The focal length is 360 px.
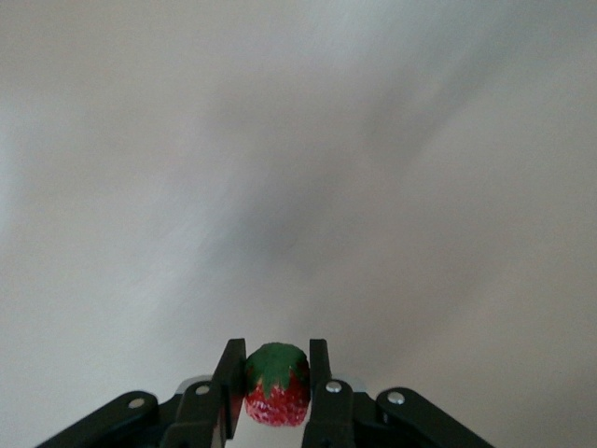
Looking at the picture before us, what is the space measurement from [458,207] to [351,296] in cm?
12.0

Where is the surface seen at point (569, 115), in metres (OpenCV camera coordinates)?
(0.188, -0.077, 0.250)

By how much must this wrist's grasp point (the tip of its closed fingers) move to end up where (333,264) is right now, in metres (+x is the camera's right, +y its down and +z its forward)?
(0.039, -0.025, 0.154)

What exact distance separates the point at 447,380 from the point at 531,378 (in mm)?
81

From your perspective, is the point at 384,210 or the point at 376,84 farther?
the point at 384,210

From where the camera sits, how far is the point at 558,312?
1.050ft

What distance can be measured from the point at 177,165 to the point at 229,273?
10.6 centimetres

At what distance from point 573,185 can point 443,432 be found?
260 mm

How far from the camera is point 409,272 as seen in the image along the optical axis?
12.40 inches

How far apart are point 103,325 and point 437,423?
36.7 centimetres

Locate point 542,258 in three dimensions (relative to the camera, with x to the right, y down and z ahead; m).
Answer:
(0.202, 0.027, 0.299)

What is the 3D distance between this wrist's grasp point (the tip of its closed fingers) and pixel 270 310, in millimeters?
183

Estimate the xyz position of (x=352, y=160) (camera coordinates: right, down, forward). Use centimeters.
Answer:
(3.9, -5.0, 27.7)

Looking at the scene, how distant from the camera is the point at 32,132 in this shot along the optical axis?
28.8 centimetres

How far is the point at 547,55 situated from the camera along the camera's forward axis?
0.236 m

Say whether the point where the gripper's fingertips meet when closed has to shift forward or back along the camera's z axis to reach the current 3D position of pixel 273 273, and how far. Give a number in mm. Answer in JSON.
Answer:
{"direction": "forward", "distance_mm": 163}

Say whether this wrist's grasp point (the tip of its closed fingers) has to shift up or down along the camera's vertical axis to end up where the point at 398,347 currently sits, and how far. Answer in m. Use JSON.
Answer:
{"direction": "down", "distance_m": 0.059}

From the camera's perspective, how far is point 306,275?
32.5 centimetres

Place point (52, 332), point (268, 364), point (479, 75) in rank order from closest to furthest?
1. point (268, 364)
2. point (479, 75)
3. point (52, 332)

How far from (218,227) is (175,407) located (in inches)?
8.13

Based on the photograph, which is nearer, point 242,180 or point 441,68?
point 441,68

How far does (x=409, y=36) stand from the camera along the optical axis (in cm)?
23.8

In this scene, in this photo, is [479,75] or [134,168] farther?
[134,168]

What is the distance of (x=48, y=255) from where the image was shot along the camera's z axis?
1.106 feet

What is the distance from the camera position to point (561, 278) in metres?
0.306

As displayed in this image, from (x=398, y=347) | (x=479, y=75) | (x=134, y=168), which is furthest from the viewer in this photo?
(x=398, y=347)

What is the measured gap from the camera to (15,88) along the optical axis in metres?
0.274
